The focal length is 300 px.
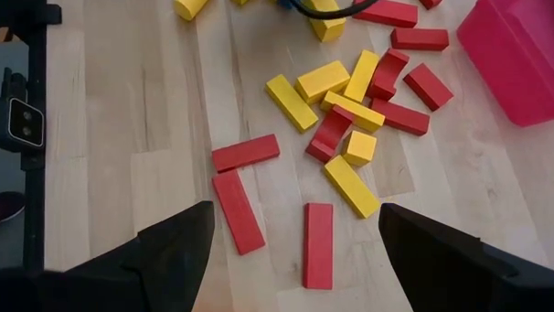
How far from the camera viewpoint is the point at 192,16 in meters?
0.377

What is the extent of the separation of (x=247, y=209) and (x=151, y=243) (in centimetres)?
25.5

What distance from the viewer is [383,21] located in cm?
42.0

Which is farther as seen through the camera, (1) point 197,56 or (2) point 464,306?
(1) point 197,56

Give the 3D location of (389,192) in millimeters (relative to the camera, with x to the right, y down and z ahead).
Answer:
(136, 44, 358)

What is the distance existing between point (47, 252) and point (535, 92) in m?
0.580

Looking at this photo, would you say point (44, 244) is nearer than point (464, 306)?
No

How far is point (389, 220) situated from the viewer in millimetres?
101

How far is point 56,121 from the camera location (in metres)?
0.339

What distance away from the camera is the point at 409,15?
0.416 meters

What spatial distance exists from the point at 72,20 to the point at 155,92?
5.93 inches

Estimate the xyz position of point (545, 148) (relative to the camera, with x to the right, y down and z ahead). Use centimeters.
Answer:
(35.7, -1.0, 39.7)

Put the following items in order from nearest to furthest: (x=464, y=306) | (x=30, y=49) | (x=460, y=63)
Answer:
(x=464, y=306) → (x=30, y=49) → (x=460, y=63)

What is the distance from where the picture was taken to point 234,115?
1.192 feet

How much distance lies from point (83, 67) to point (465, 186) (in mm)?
496

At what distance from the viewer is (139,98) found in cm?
35.7

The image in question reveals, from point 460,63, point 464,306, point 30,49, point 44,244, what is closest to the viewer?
point 464,306

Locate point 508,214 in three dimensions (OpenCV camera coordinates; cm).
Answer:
(28.6, 7.2, 36.6)

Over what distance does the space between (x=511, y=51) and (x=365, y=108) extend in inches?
7.64

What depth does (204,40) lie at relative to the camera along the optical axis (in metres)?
0.387

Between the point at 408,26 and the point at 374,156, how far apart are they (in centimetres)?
20.2

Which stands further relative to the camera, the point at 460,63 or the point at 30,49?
the point at 460,63

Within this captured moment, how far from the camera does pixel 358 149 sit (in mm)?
337
